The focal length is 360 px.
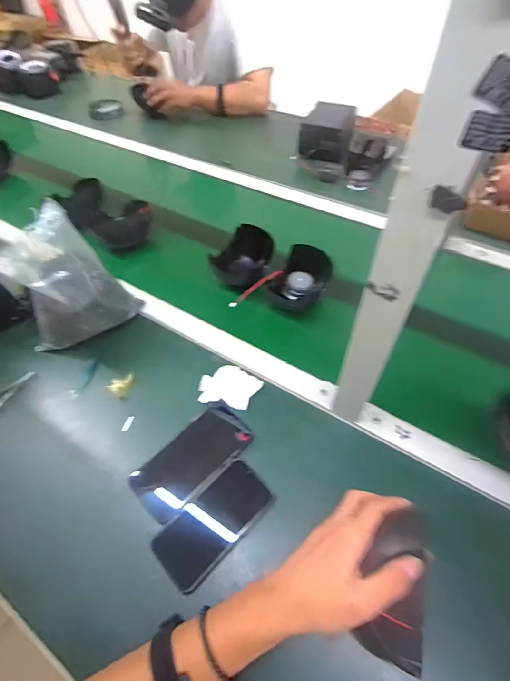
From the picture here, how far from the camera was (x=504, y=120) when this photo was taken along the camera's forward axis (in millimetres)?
192

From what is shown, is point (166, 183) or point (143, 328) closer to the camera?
point (143, 328)

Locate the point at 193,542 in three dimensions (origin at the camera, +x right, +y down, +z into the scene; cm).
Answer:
(-7.1, 23.4, 41.4)

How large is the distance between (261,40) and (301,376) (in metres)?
1.128

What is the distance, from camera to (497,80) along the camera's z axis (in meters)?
0.181

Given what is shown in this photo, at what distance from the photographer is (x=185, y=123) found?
120.9 centimetres

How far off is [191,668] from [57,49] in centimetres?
198.6

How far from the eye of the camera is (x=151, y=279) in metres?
0.797

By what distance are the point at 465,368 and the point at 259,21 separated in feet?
3.767

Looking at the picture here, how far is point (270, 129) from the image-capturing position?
3.914 feet

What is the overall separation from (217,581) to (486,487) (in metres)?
0.344

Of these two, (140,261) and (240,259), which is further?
(140,261)

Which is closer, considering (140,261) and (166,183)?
(140,261)

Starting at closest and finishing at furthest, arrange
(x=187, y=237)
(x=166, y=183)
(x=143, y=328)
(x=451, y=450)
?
(x=451, y=450)
(x=143, y=328)
(x=187, y=237)
(x=166, y=183)

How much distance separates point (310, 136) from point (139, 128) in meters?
0.670

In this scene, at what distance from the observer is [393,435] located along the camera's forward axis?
0.495 metres

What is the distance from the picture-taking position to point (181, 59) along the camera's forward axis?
3.966 feet

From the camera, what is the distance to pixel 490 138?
20.0cm

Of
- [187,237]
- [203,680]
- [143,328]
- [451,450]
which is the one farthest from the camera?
[187,237]

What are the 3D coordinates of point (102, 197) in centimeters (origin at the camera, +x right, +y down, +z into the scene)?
(-34.6, -32.5, 81.2)

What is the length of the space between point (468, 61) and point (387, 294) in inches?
6.56

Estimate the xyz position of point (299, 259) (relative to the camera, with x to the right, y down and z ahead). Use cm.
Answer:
(8.0, -14.8, 65.2)

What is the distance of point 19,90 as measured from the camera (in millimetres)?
1373
